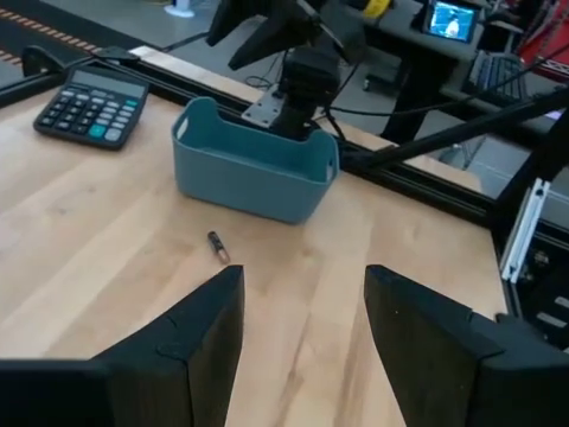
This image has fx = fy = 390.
Along the viewing direction, how far away is the calculator @ (x=94, y=104)? Roughly is fine. Say it as you would aloud.

Five hundred thirty-seven millimetres.

how much behind the spot at pixel (x=426, y=220) is the spot at pixel (x=472, y=115)
Roughly is fine. Say it as you would aloud.

Three hundred sixty-two millimetres.

Which is the more faraway one, the spot at pixel (x=81, y=241) or the spot at pixel (x=0, y=305)?

The spot at pixel (x=81, y=241).

I'd like the distance from the camera to the spot at pixel (x=293, y=281). Roughly is fine. Say it as you would aloud.

Four hundred twenty-four millimetres.

